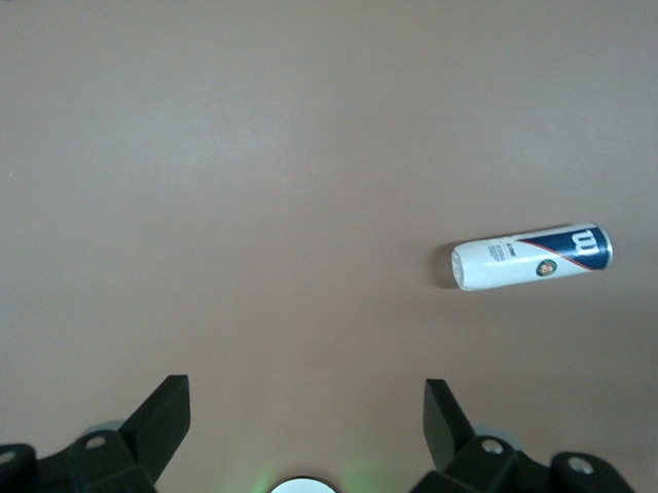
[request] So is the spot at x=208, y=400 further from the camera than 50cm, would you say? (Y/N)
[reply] Y
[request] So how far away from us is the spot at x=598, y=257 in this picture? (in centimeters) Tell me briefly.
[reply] Its depth is about 56.7cm.
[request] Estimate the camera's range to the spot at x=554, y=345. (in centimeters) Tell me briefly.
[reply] About 66.9cm.
